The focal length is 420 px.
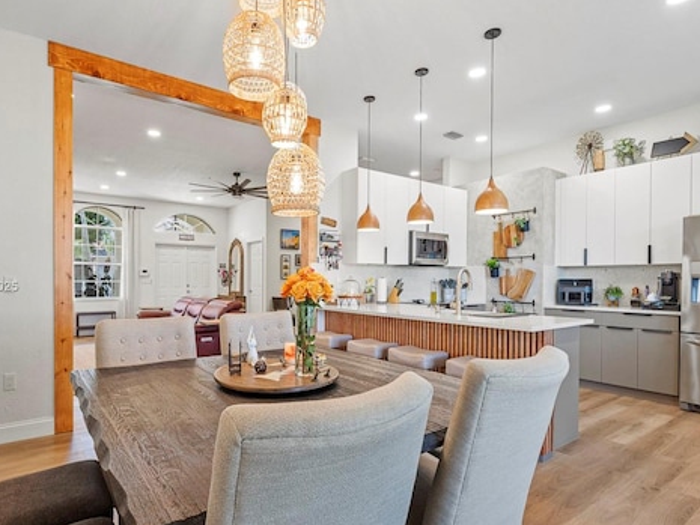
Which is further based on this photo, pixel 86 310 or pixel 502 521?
pixel 86 310

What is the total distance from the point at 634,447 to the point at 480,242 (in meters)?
3.37

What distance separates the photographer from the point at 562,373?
1301 millimetres

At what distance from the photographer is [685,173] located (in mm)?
4554

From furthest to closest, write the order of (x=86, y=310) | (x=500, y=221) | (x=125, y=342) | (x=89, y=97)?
(x=86, y=310)
(x=500, y=221)
(x=89, y=97)
(x=125, y=342)

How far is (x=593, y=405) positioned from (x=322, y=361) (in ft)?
11.2

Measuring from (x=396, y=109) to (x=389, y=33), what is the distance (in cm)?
142

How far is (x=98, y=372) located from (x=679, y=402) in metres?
4.89

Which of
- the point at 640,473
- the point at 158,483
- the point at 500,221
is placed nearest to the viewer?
the point at 158,483

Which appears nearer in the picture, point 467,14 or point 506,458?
point 506,458

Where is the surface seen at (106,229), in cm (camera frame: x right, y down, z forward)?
(-542, -72, 885)

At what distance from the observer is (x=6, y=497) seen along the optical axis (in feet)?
4.08

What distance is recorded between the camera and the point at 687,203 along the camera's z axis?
4.54m

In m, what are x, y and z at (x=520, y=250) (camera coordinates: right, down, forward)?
(2.15, -0.13, 5.69)

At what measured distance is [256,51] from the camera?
170cm

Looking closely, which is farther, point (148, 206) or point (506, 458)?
point (148, 206)

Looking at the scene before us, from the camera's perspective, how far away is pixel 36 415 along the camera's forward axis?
9.54ft

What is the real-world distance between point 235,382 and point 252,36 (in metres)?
1.38

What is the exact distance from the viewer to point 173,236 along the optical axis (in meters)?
9.58

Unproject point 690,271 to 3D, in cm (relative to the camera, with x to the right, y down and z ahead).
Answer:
(307, 10, 420)

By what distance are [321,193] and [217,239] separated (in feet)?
27.1

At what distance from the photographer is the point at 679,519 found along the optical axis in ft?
7.34

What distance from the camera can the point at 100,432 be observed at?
3.94 ft
